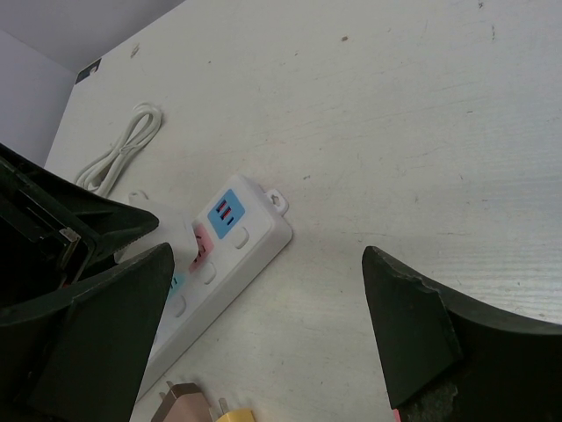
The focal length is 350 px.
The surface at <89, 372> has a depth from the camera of 0.09 meters.
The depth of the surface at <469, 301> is 0.09 meters.
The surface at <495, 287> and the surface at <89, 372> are 0.20 meters apart.
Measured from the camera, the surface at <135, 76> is 0.59 meters away.
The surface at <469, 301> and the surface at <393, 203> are 0.16 meters apart.
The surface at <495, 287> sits 0.19 meters from the camera.
